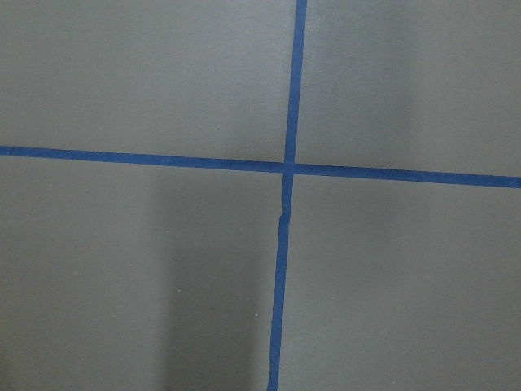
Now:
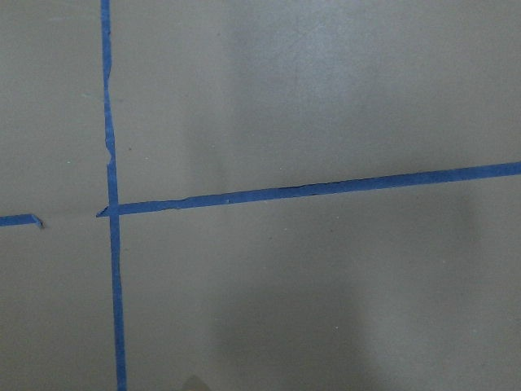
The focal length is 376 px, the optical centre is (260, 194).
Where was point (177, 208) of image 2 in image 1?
out of view
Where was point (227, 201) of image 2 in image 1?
[26, 153]
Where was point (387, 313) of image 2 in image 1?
[145, 273]
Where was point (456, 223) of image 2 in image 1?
[215, 204]
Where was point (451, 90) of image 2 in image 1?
[233, 86]
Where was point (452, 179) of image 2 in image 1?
[219, 165]
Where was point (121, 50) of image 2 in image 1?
out of view
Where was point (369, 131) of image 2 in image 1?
[159, 111]
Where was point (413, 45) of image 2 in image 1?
[209, 39]
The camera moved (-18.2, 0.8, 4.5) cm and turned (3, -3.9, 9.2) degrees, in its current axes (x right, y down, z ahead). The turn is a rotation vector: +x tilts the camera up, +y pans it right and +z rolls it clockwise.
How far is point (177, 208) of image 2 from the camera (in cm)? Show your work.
Match in image 1: out of view, so can't triangulate
Depth ≈ 35.8 cm
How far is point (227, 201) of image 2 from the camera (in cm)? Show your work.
Match in image 1: (26, 153)
Lens distortion: small
With the camera's turn undone = (26, 153) rotated by (-3, 3.9, -9.2) degrees = (59, 208)
Disparity in x = 59 - 227 = -168 px
Pixels from centre = 59 - 260 = -201 px
Depth = (focal length * move right - pixels from centre * move ahead) / disparity = (376 * (-18.2) - (-201) * 4.5) / (-168) = (-6843.2 - (-904.5)) / (-168) = -5938.7 / (-168) = 35.3 cm
